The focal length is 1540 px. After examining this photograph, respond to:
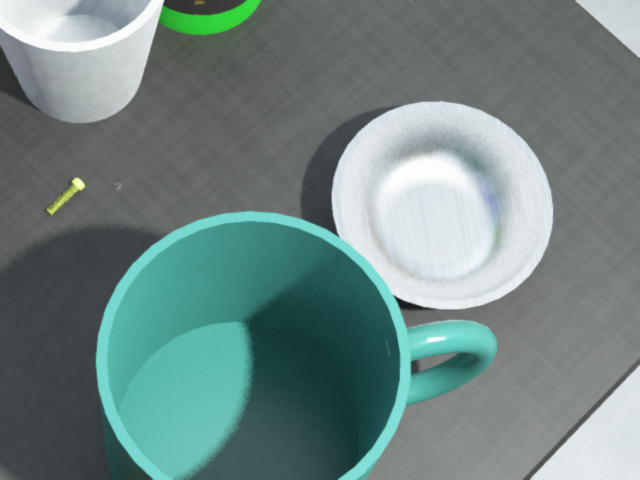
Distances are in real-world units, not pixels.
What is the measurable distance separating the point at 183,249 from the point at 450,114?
0.14 m

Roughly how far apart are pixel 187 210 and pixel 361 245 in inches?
2.59

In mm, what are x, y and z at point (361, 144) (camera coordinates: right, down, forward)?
(15, -34, 554)

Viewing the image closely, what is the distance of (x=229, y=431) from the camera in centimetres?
53.2

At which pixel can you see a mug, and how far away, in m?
[264,356], 0.543 m

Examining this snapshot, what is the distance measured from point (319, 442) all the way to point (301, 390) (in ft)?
0.06

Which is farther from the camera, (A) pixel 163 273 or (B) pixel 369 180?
(B) pixel 369 180

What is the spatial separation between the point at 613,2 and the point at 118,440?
1323 mm

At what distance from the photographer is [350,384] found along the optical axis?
1.746ft

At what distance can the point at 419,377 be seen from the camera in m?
0.52

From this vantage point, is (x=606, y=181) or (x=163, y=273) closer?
(x=163, y=273)

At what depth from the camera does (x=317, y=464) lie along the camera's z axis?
1.744 ft

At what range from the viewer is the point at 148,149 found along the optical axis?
22.48 inches

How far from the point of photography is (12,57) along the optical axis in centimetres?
52.6

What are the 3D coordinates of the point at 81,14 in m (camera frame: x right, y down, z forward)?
(-0.090, -0.085, 0.583)

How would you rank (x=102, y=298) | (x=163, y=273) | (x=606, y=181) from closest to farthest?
(x=163, y=273)
(x=102, y=298)
(x=606, y=181)

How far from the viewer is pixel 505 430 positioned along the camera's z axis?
1.794ft

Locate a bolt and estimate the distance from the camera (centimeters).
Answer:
[66, 195], 55.8 centimeters

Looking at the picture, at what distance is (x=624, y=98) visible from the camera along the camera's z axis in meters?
0.60
